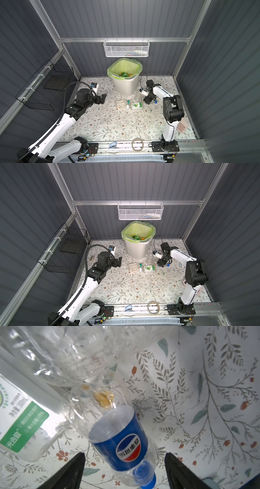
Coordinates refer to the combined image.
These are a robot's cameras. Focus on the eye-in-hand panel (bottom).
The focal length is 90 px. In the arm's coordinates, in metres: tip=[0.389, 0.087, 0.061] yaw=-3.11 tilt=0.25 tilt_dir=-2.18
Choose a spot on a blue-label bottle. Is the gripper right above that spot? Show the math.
Blue-label bottle: at (123, 439)
Spot straight below the gripper: (124, 457)
Offset right in the image ≈ -0.001 m
Offset up in the image ≈ 0.025 m
Image right, in the arm's axes = (cos(yaw), sin(yaw)) = (cos(-3.11), sin(-3.11)) = (-1.000, -0.032)
Image up, in the arm's axes = (-sin(yaw), cos(yaw)) = (0.032, -1.000)
Move = offset right * image right + offset up * image up = -0.001 * (-1.000, -0.032) + 0.025 * (0.032, -1.000) = (0.002, -0.025) m
Goal = tip + move = (0.389, 0.087) + (0.002, -0.025) = (0.391, 0.062) m
Distance to move = sqrt(0.002^2 + (-0.025)^2) = 0.025 m
Lined up (within 0.02 m)? 0.025 >= 0.02, so no
